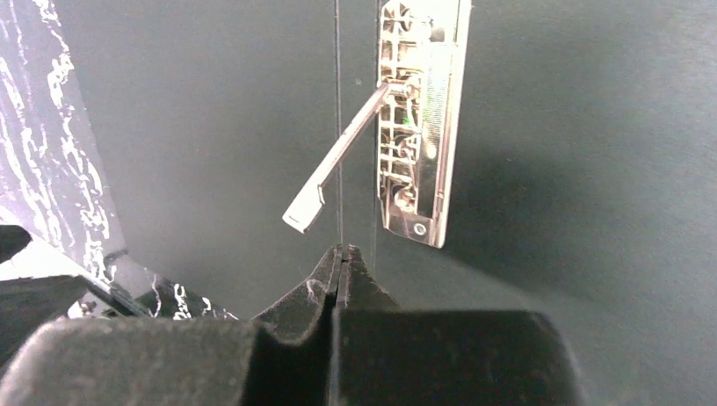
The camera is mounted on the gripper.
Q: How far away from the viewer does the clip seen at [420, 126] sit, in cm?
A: 15.3 cm.
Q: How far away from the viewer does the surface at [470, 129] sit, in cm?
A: 14.4 cm.
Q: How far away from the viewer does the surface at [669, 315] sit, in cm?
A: 13.0 cm.
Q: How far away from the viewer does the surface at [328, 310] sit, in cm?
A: 8.2 cm.
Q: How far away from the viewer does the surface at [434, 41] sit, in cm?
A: 13.9 cm.
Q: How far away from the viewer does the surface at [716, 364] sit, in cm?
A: 12.7 cm.
